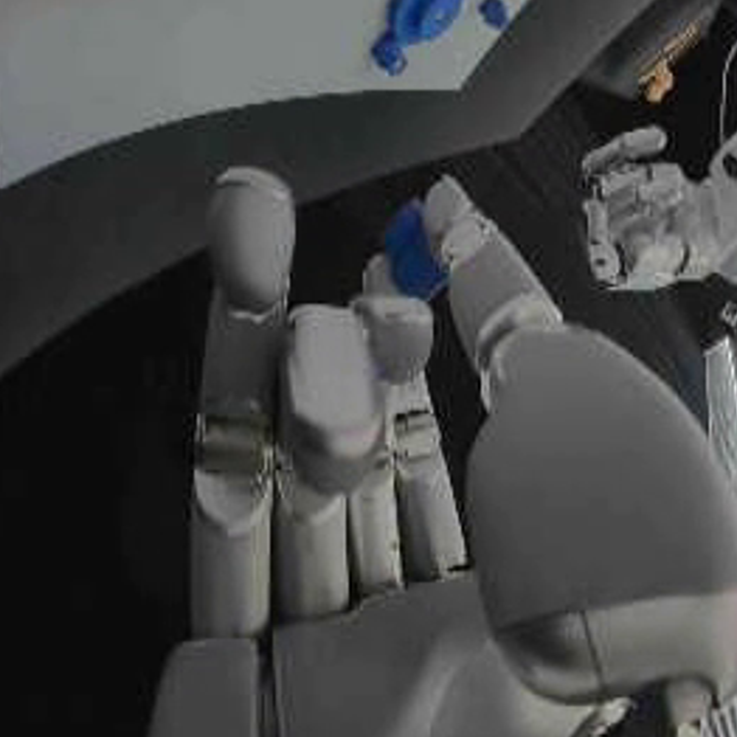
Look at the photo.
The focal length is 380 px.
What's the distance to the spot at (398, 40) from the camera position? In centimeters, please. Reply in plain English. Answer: 22.0 centimeters from the camera.
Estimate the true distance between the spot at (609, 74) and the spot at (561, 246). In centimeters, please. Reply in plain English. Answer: Around 58.6 centimeters.
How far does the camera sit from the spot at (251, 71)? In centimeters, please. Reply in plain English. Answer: It's about 18.8 centimeters away.
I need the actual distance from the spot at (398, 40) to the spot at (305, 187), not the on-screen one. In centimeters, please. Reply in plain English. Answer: 15.5 centimeters or so.
